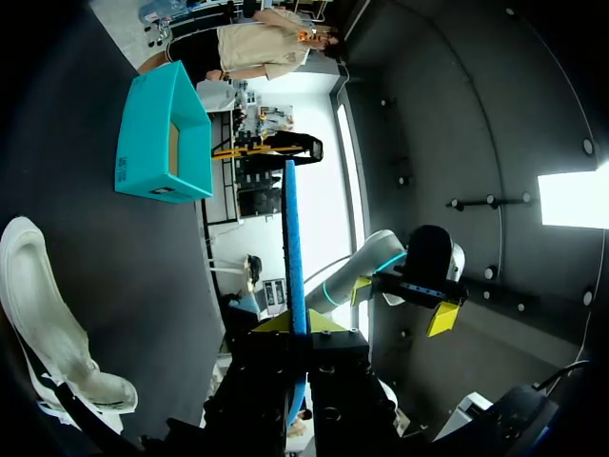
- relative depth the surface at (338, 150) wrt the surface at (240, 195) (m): 0.78
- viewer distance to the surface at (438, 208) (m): 2.32
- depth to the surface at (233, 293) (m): 3.01
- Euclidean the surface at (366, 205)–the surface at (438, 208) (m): 1.15
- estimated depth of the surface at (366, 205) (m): 3.08
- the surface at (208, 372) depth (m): 0.56
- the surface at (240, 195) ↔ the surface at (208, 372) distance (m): 2.35
